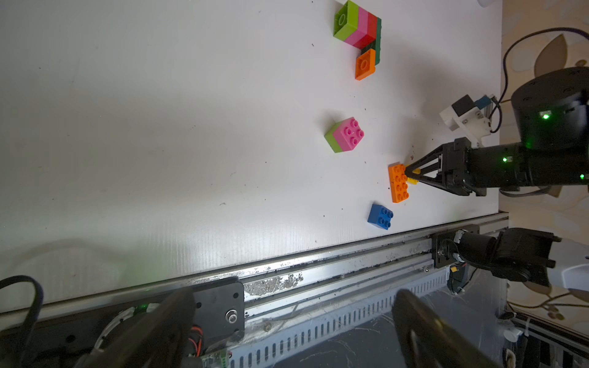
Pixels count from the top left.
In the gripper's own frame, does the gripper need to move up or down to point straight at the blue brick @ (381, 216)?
Down

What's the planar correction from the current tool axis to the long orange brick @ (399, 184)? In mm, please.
197 mm to the right, 85 mm down

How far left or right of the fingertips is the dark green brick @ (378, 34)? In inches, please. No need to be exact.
5 in to the right

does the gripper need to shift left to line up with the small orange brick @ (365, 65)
No

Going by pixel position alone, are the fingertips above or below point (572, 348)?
Above

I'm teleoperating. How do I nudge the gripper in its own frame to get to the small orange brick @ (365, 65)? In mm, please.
114 mm to the right, 98 mm up, 300 mm forward

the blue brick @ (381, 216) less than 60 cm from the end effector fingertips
Yes

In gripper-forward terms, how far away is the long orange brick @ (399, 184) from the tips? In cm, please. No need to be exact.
27 cm

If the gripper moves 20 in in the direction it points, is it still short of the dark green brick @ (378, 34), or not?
No

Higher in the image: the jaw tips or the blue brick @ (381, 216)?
The blue brick @ (381, 216)

